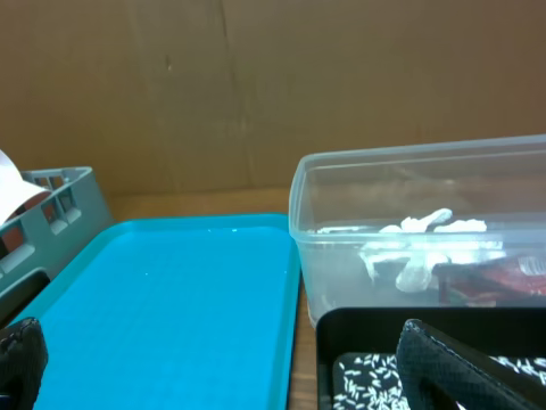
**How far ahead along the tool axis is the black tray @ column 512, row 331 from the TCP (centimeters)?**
13.6 centimeters.

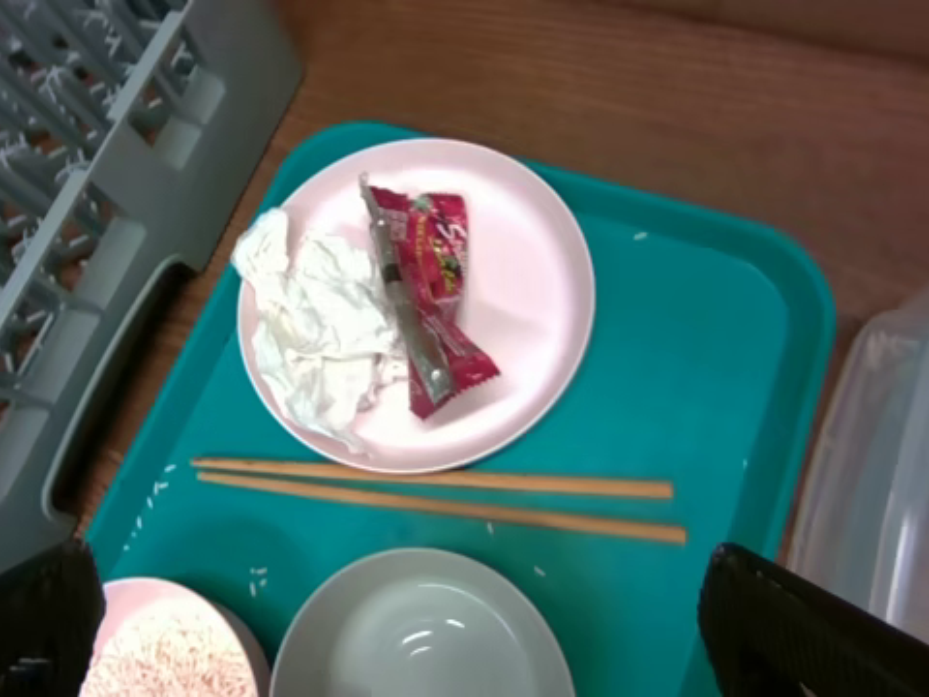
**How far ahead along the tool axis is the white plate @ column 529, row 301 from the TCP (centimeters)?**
22.8 centimeters.

